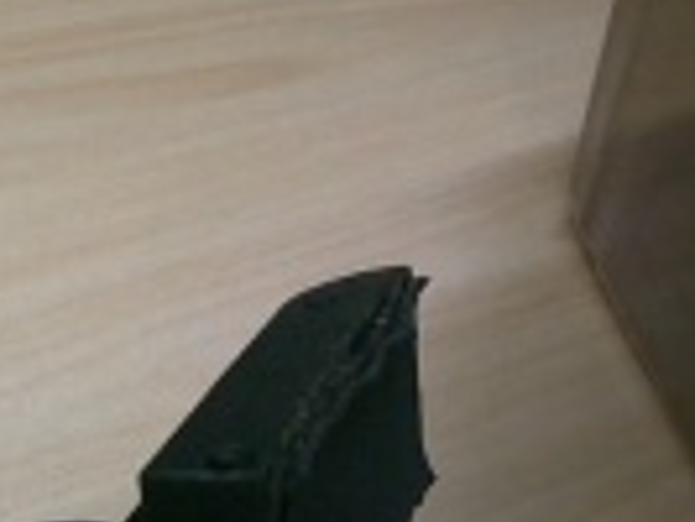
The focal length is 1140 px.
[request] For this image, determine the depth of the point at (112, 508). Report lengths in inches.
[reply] 8.4 in
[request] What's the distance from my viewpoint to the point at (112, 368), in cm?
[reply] 22.5 cm
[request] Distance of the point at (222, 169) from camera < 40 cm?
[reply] yes
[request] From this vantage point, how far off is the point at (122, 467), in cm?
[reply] 21.6 cm
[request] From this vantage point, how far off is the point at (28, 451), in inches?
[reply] 8.5 in
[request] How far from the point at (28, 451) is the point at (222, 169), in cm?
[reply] 6.7 cm
